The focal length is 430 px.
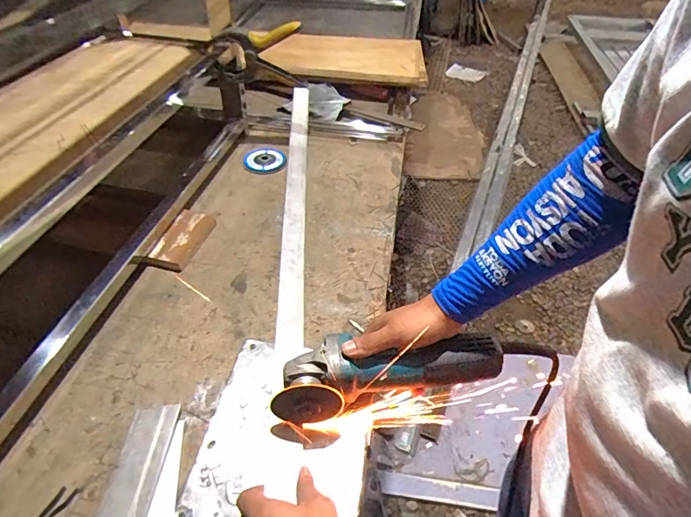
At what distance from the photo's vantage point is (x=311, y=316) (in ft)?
2.119

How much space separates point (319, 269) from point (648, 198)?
521 millimetres

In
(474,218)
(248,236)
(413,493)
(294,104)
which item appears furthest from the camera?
(474,218)

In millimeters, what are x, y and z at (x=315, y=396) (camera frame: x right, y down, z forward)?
(-33, 154, 481)

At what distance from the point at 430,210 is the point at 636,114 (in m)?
1.790

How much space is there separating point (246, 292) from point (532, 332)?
4.236 feet

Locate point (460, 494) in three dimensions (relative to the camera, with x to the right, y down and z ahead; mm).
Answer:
(319, 655, 1202)

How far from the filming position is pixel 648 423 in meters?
0.259

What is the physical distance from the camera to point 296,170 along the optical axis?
892mm

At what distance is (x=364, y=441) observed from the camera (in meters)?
0.520

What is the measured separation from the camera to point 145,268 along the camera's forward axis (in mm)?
671

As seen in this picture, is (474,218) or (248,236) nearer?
(248,236)

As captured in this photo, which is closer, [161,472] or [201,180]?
[161,472]

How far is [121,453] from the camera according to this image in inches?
19.35

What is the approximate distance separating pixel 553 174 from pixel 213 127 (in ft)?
2.432

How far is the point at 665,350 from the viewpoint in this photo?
0.259 metres

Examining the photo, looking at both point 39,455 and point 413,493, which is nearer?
point 39,455

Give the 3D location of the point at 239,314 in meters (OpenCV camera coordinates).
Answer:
(-0.159, 0.083, 0.638)

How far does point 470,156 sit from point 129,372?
91.66 inches

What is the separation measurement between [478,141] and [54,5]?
2.379 metres

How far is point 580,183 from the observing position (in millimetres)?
416

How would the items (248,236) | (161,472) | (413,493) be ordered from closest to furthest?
(161,472), (248,236), (413,493)

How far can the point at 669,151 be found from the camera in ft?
0.755
